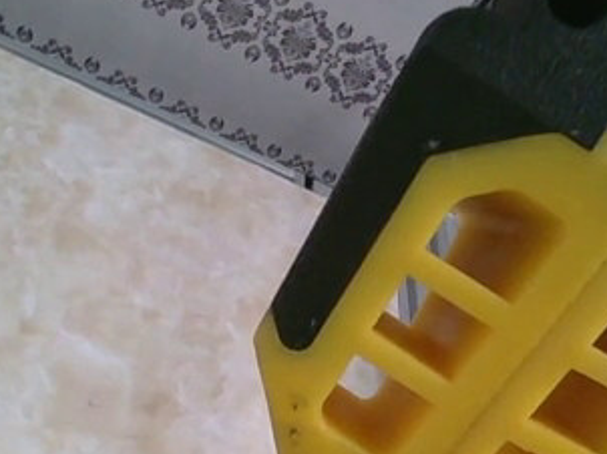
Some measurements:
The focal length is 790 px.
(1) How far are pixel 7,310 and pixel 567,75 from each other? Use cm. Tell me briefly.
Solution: ~42.2 cm
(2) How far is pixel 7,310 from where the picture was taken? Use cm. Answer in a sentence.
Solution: Its depth is about 44.4 cm.
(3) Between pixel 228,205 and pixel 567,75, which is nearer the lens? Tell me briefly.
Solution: Pixel 567,75, I think.
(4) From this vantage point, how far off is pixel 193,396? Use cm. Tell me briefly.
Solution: Roughly 46.1 cm.
